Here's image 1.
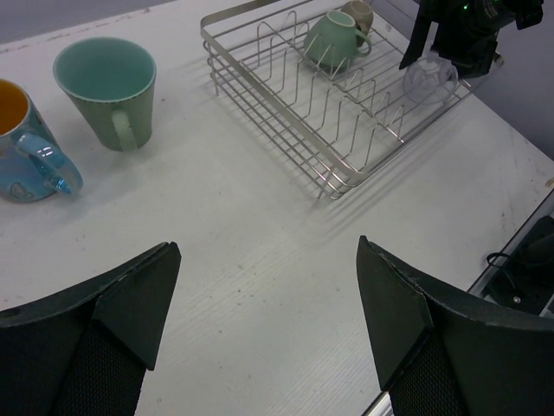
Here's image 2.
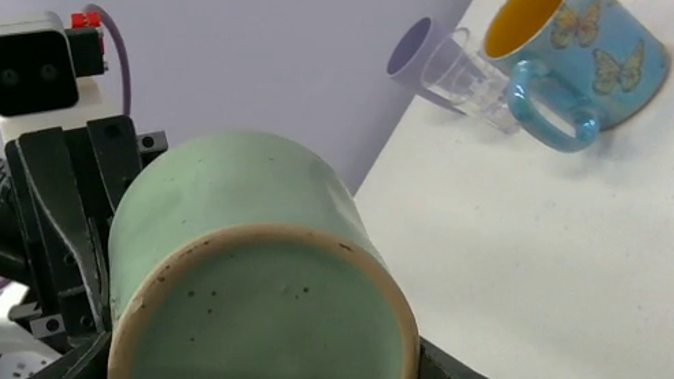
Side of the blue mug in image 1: left.
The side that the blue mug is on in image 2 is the right.
